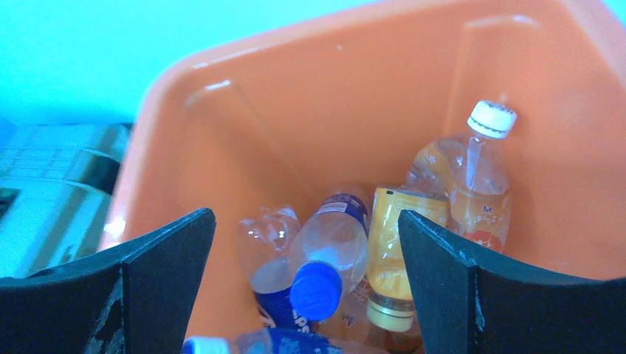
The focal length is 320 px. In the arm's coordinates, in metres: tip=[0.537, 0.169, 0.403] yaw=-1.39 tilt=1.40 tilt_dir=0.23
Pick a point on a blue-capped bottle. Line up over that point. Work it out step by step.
Blue-capped bottle: pixel (332, 243)
Spot straight below the gripper: (344, 261)
Gap right in the image ~ -0.008 m
Gap up in the image ~ 0.015 m
Image right, in the arm's axes = (cos(yaw), sin(yaw)) = (cos(-1.39), sin(-1.39)) = (0.180, -0.984)
Image up, in the arm's axes = (-sin(yaw), cos(yaw)) = (0.984, 0.180)
Move = gap right * image right + gap up * image up = -0.008 * (0.180, -0.984) + 0.015 * (0.984, 0.180) = (0.013, 0.011) m
Target = tip + move = (0.537, 0.169) + (0.013, 0.011) = (0.550, 0.180) m
Distance to move = sqrt(0.013**2 + 0.011**2) = 0.017 m
Already lined up (within 0.02 m)? 0.017 < 0.02, so yes
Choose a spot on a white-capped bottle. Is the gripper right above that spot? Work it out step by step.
White-capped bottle: pixel (472, 177)
Spot straight below the gripper: (344, 261)
Gap right in the image ~ 0.098 m
Gap up in the image ~ 0.064 m
Image right, in the arm's axes = (cos(yaw), sin(yaw)) = (cos(-1.39), sin(-1.39)) = (0.180, -0.984)
Image up, in the arm's axes = (-sin(yaw), cos(yaw)) = (0.984, 0.180)
Move = gap right * image right + gap up * image up = 0.098 * (0.180, -0.984) + 0.064 * (0.984, 0.180) = (0.081, -0.085) m
Target = tip + move = (0.537, 0.169) + (0.081, -0.085) = (0.618, 0.084) m
Distance to move = sqrt(0.081**2 + (-0.085)**2) = 0.117 m
Lined up (within 0.02 m)? 0.117 >= 0.02, so no
